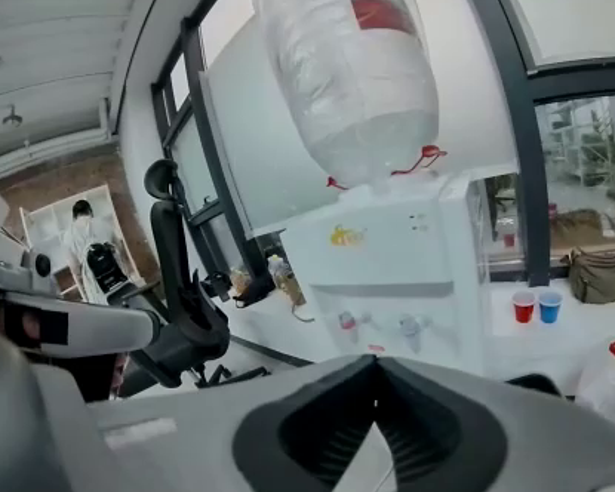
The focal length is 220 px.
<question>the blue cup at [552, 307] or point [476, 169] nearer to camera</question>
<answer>blue cup at [552, 307]</answer>
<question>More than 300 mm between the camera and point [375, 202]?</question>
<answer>No.</answer>
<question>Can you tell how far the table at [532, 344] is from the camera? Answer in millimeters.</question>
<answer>389</answer>
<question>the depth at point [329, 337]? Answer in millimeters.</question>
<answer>428</answer>
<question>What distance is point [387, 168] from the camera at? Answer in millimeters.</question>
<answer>284</answer>
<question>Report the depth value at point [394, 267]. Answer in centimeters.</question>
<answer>26.1</answer>
